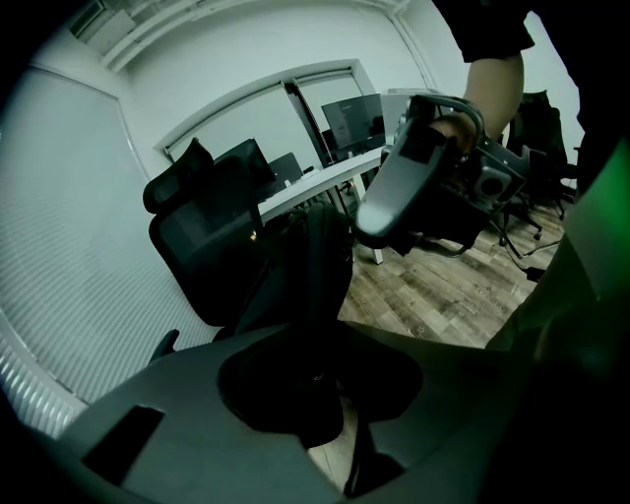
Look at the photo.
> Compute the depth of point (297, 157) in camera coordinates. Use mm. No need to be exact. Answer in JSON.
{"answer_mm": 1413}
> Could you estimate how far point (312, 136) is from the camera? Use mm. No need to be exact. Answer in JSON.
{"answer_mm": 1369}
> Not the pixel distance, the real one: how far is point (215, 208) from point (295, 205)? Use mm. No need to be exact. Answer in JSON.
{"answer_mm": 433}
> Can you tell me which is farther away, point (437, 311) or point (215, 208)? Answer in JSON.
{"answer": "point (437, 311)"}
